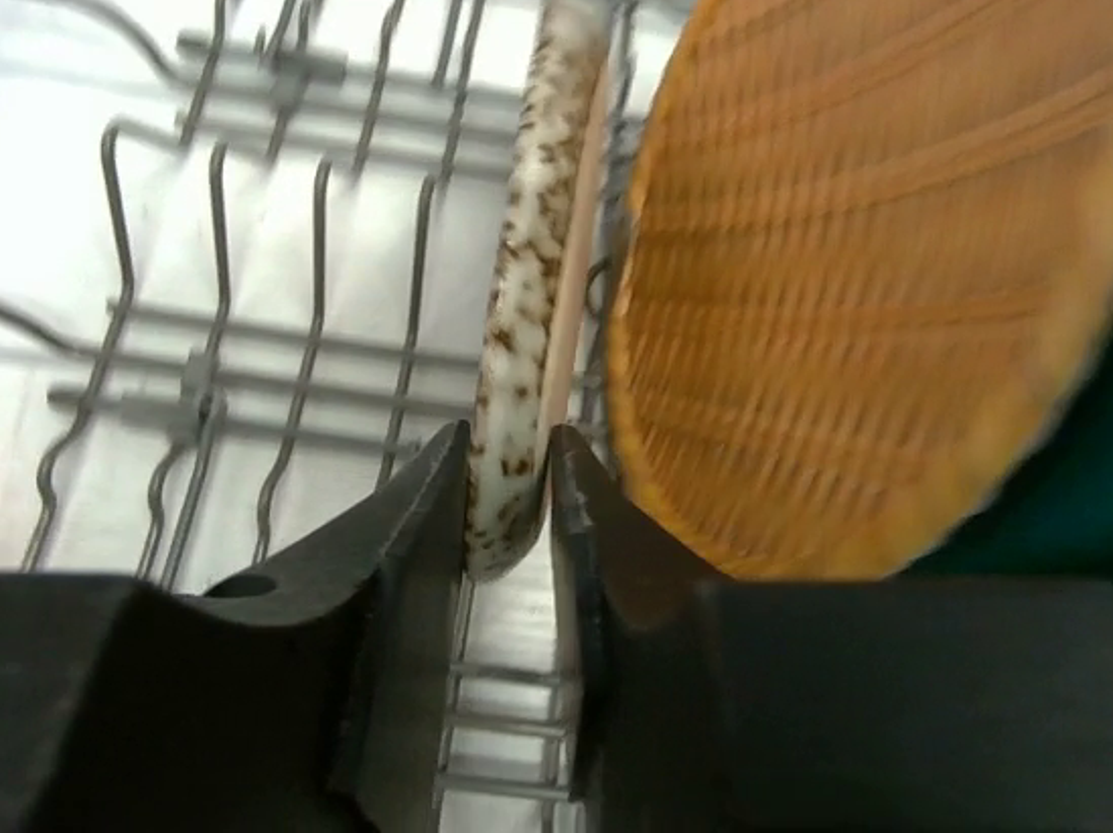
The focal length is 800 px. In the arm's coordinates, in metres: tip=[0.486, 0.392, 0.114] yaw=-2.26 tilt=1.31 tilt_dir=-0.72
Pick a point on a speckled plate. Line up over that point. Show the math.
Speckled plate: at (528, 266)
Spot straight below the gripper: (510, 446)
Gap right in the image ≈ 0.002 m
Gap up in the image ≈ 0.023 m
Image right, in the arm's axes = (cos(yaw), sin(yaw)) = (cos(-2.26), sin(-2.26)) = (-0.636, -0.772)
Image up, in the arm's axes = (-sin(yaw), cos(yaw)) = (0.772, -0.636)
Move = gap right × image right + gap up × image up = 0.002 × (-0.636, -0.772) + 0.023 × (0.772, -0.636) = (0.016, -0.016) m
Target = tip + move = (0.486, 0.392) + (0.016, -0.016) = (0.502, 0.376) m
Distance to move = √(0.016² + (-0.016)²) = 0.023 m
Lined up already (within 0.02 m)? 0.023 ≥ 0.02, so no
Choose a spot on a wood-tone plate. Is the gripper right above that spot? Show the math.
Wood-tone plate: at (868, 225)
Spot straight below the gripper: (510, 446)
Gap right in the image ≈ 0.070 m
Gap up in the image ≈ 0.042 m
Image right, in the arm's axes = (cos(yaw), sin(yaw)) = (cos(-2.26), sin(-2.26)) = (-0.636, -0.772)
Image up, in the arm's axes = (-sin(yaw), cos(yaw)) = (0.772, -0.636)
Move = gap right × image right + gap up × image up = 0.070 × (-0.636, -0.772) + 0.042 × (0.772, -0.636) = (-0.012, -0.081) m
Target = tip + move = (0.486, 0.392) + (-0.012, -0.081) = (0.474, 0.311) m
Distance to move = √((-0.012)² + (-0.081)²) = 0.082 m
Lined up (within 0.02 m)? 0.082 ≥ 0.02, so no
